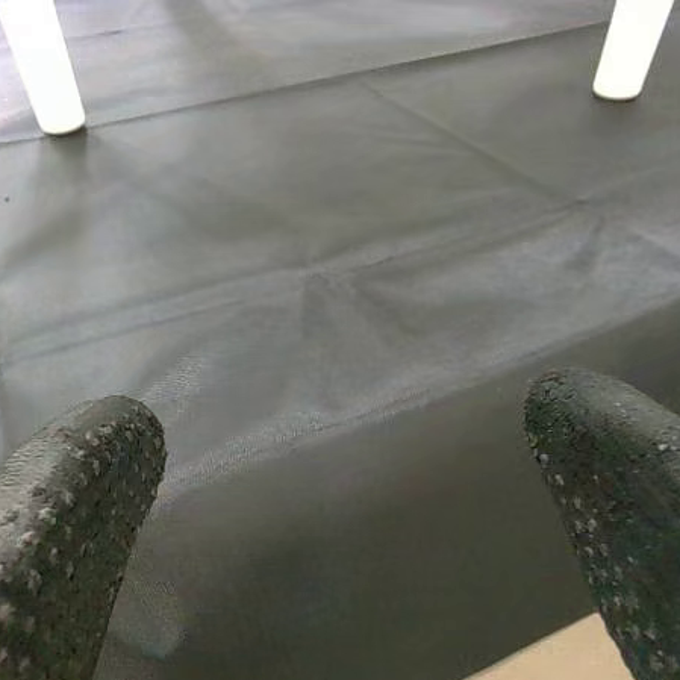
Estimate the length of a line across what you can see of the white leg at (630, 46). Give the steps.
Physical size ~ 2.8 cm
Endpoints: (606, 38), (653, 54)
Size in the image = sqrt((653 - 606)**2 + (54 - 38)**2) = 50 px
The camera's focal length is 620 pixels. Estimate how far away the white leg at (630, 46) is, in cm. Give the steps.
Distance = focal length * physical size / size in the image = 620 * 2.8 / 50 = 34.7 cm
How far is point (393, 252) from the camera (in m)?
0.256
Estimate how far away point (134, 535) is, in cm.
9.0
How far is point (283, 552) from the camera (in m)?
0.178
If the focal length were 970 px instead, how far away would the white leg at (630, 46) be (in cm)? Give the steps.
Distance = focal length * physical size / size in the image = 970 * 2.8 / 50 = 54.3 cm
